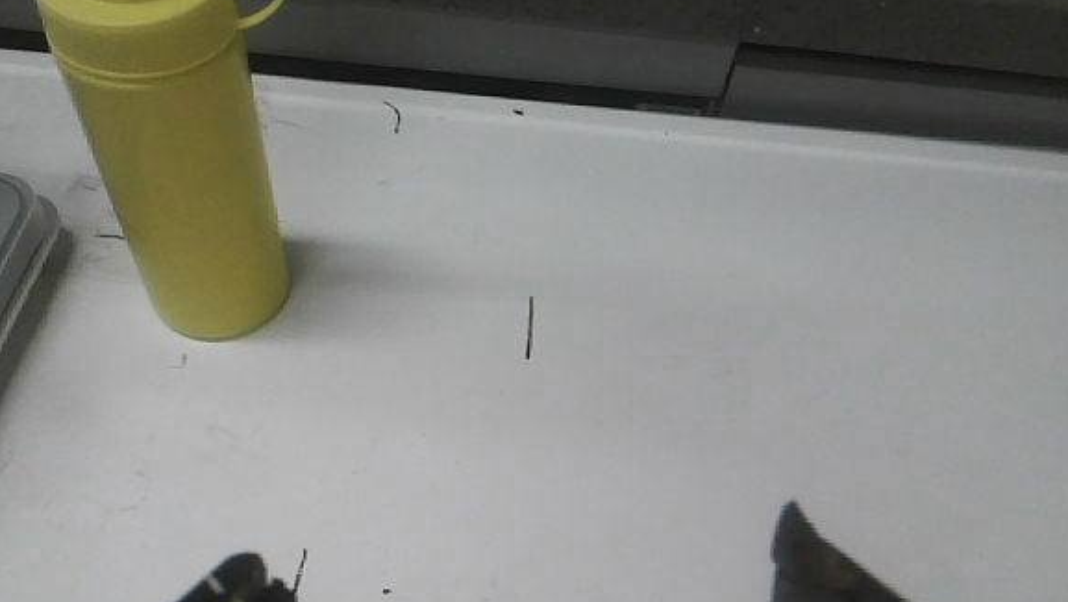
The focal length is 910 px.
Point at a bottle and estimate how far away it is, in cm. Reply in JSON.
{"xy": [141, 23], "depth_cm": 28.3}
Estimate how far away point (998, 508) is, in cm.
39.3
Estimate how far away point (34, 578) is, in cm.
34.4
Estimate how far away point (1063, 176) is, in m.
0.524
